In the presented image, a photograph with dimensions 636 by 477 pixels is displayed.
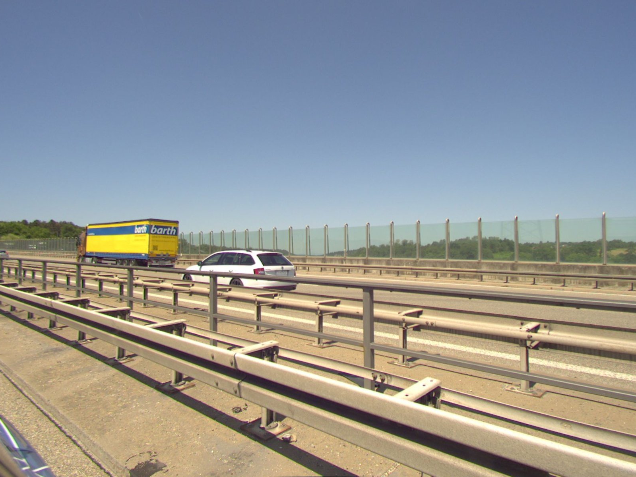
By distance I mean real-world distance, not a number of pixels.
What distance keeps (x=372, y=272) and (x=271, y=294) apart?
8.98ft

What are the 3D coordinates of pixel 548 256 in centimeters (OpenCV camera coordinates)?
(1210, 91, 2066)

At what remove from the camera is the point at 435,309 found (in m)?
10.8

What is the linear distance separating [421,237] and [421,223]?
889 millimetres

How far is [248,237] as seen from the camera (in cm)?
3764

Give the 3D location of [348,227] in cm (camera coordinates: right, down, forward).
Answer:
(228, -76, 2955)

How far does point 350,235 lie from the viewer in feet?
97.5

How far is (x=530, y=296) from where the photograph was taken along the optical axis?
1523cm

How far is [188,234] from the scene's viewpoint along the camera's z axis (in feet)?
104

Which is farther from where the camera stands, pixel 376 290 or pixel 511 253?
pixel 511 253

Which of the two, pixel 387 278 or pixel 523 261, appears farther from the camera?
pixel 523 261

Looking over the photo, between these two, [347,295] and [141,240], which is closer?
[347,295]

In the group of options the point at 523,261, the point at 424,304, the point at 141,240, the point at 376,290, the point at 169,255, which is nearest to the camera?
the point at 376,290

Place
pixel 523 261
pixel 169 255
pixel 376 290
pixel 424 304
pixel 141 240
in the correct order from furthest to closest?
pixel 141 240 > pixel 169 255 > pixel 523 261 > pixel 424 304 > pixel 376 290

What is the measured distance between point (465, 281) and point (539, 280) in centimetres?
367

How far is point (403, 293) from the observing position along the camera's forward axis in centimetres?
895

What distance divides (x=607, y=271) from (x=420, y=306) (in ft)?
43.4

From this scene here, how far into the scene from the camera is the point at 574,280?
1881 cm

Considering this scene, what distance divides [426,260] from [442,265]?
1.11m

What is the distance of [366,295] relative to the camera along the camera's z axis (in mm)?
8514

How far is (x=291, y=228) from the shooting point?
33565 mm

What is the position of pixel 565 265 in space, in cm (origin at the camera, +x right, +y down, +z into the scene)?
(1258, 133, 2004)

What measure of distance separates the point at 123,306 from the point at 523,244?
1994 centimetres
